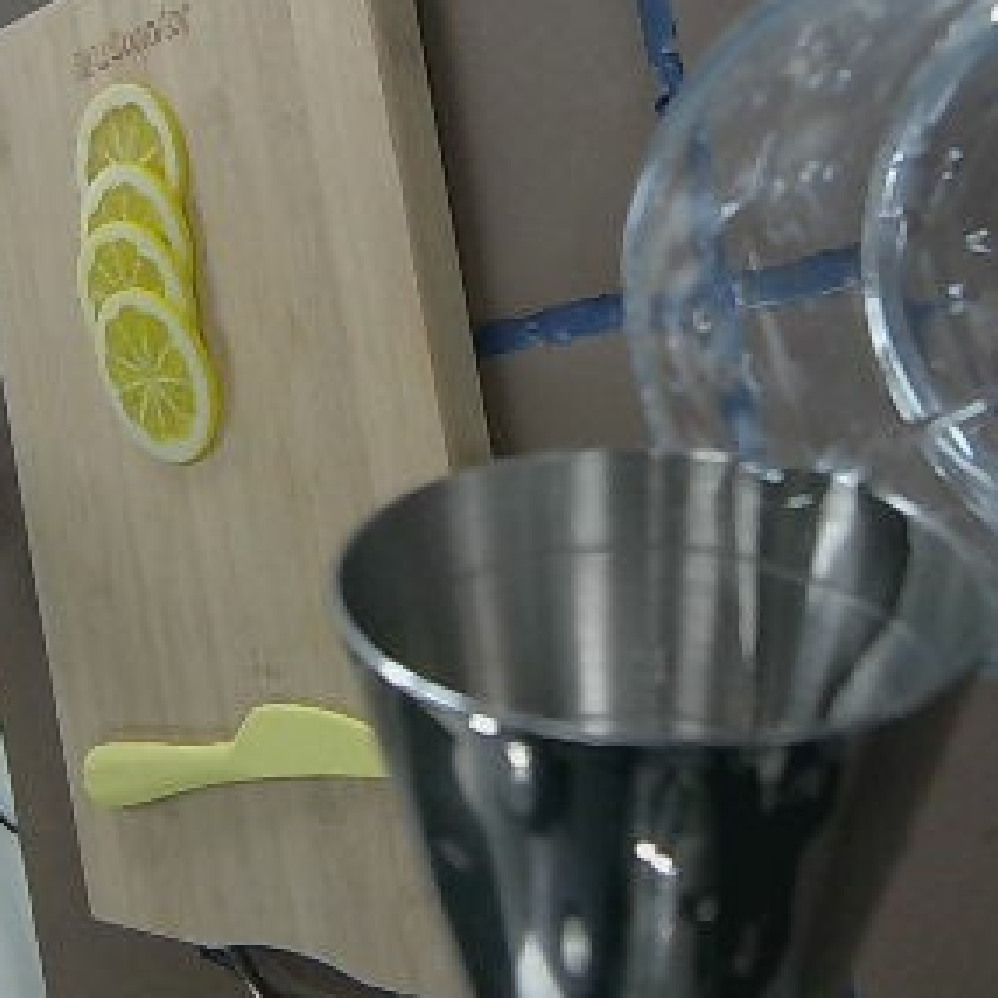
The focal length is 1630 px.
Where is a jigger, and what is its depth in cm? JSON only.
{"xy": [667, 681], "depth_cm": 17.1}
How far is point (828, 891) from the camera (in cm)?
13.4
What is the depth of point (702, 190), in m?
0.159
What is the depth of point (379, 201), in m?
0.460
